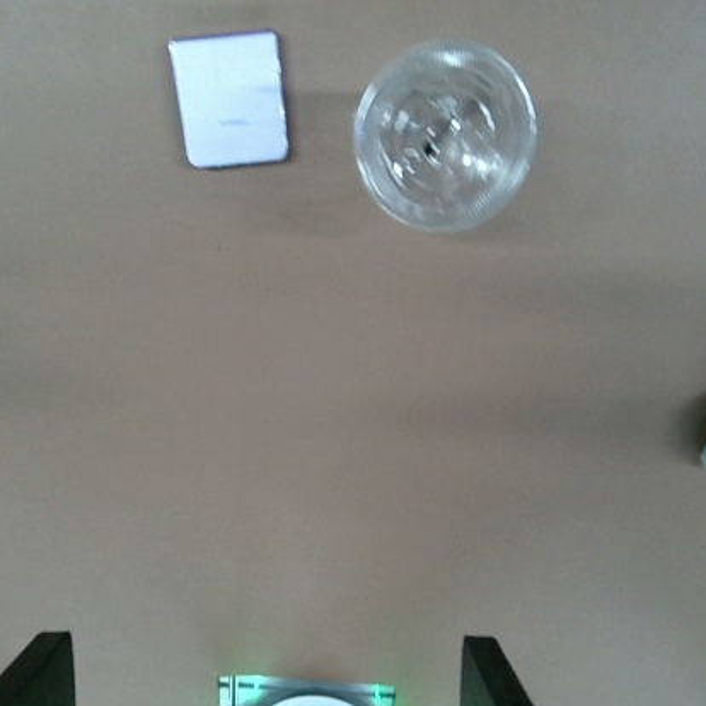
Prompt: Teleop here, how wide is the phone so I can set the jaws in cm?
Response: 7.9 cm

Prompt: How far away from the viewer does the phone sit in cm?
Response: 48.0 cm

